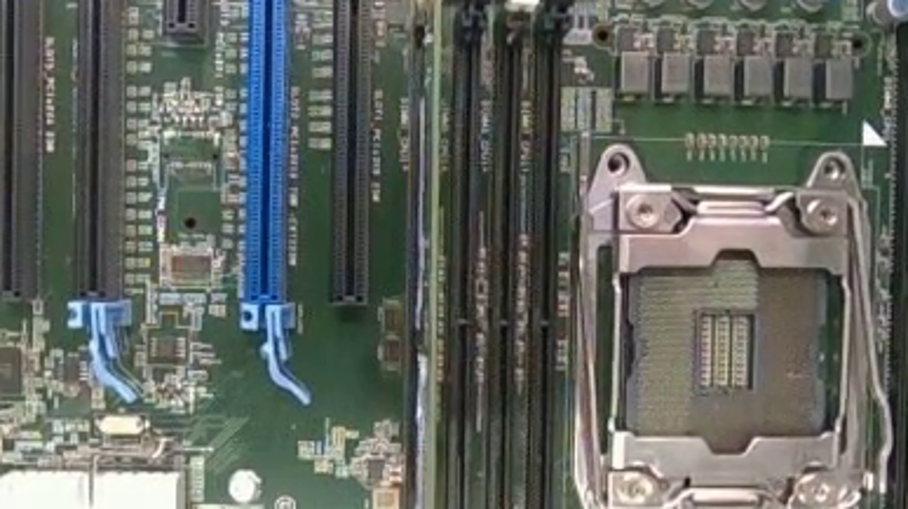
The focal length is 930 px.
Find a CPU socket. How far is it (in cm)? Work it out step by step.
Location: (728, 381)
Edges: (576, 349), (873, 349)
Size in the image = 873 - 576 = 297 px
Real size ~ 7.7 cm
Depth = focal length * real size / size in the image = 930 * 7.7 / 297 = 24.1 cm
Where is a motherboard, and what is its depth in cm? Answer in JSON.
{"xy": [451, 165], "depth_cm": 23.1}
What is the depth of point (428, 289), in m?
0.230
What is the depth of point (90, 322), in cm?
21.7
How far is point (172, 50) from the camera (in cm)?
22.9
